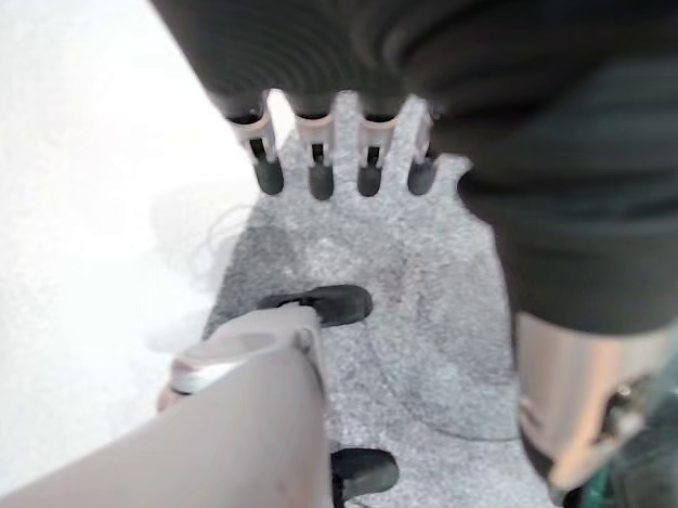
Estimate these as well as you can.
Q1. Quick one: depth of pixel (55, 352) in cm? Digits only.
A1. 58.8

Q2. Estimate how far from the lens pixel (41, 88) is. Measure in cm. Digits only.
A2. 61.8

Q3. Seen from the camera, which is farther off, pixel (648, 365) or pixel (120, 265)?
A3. pixel (120, 265)

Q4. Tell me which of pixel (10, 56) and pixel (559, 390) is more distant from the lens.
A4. pixel (10, 56)

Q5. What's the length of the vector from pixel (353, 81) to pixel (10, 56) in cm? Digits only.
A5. 85.8

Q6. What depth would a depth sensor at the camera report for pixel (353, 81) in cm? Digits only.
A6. 7.1

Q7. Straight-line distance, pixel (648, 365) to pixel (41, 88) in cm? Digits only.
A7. 86.0

